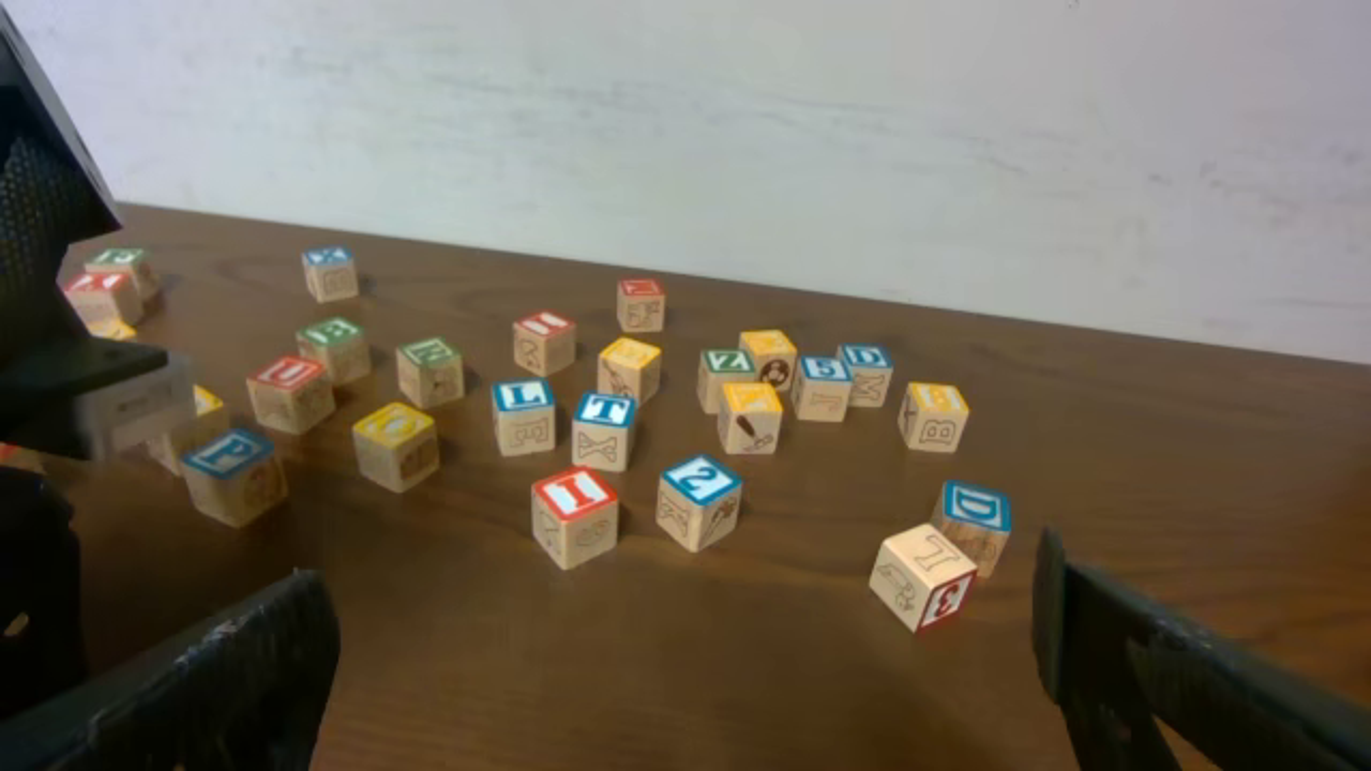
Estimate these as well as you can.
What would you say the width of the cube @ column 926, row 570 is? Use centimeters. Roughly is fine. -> 4 cm
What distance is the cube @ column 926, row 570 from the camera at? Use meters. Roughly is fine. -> 0.30 m
